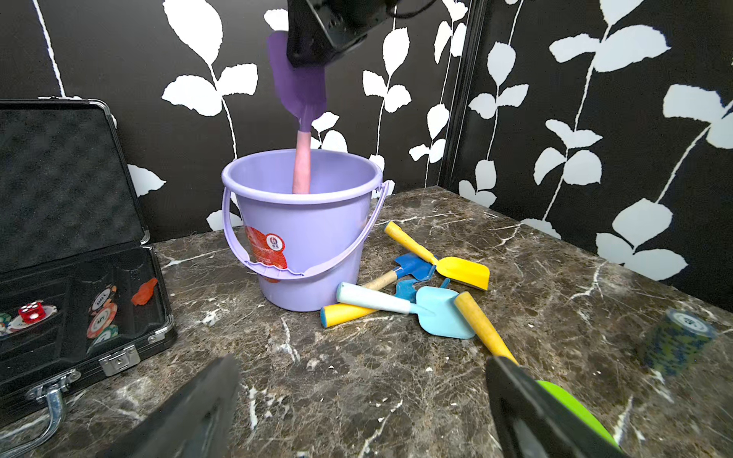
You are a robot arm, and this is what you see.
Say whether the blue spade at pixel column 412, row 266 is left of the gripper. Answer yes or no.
no
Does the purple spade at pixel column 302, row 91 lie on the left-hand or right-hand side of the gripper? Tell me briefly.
From what I can see, left.
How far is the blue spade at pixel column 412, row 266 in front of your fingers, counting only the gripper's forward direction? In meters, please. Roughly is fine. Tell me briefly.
0.32m in the pointing direction.
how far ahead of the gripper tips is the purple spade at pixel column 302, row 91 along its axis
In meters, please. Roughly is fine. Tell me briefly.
0.28m in the pointing direction.
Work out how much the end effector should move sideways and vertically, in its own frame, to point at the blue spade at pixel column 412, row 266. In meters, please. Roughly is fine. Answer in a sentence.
It's 0.09m right and 0.19m down in the gripper's frame.
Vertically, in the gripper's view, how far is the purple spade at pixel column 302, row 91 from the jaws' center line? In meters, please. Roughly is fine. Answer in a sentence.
Move 0.08m up.
